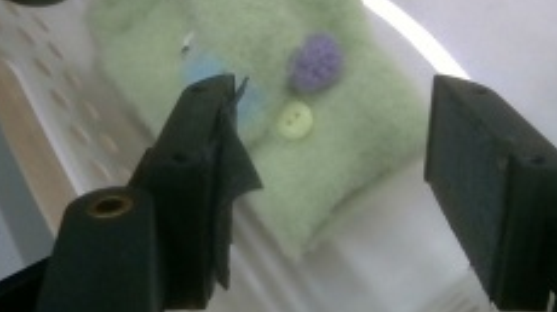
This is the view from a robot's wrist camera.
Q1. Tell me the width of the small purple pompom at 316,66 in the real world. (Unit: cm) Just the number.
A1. 1.7

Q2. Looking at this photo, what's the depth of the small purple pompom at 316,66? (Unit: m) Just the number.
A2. 0.149

